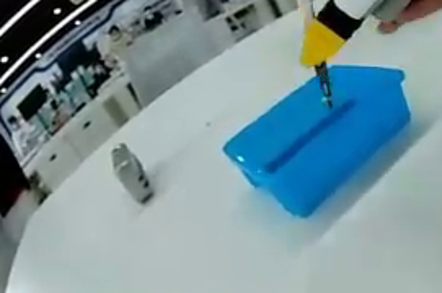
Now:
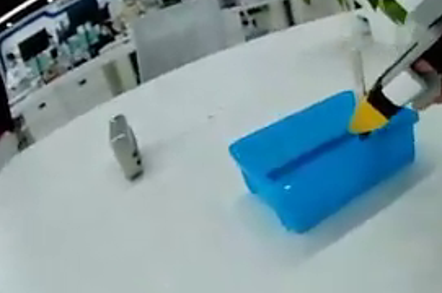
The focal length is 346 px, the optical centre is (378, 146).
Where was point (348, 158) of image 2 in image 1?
[342, 132]
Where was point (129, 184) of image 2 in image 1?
[141, 208]
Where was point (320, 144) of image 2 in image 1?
[314, 125]
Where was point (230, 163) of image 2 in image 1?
[228, 163]
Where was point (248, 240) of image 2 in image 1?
[256, 235]
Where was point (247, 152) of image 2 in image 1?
[242, 148]
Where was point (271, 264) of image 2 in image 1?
[281, 255]
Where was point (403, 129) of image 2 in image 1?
[391, 89]
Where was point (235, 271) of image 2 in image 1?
[247, 269]
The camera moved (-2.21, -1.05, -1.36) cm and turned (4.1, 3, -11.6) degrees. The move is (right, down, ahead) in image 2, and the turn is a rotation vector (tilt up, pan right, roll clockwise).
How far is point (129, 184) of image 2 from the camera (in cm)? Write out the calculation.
In image 1: (141, 208)
Lens distortion: too large to triangulate
Estimated depth ≈ 39.7 cm
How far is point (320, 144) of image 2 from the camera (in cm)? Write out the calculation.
In image 1: (314, 125)
Lens distortion: small
With the camera's turn undone = (314, 125) rotated by (-4.1, -3, 11.6) degrees = (299, 135)
Parallax in x = 299 − 320 = -21 px
Pixels from centre = 299 − 378 = -79 px
Depth = (focal length × move right − pixels from centre × move ahead) ÷ parallax = (346 × (-2.21) − (-79) × (-1.36)) ÷ (-21) = (-764.66 − 107.44) ÷ (-21) = -872.1 ÷ (-21) = 41.5 cm
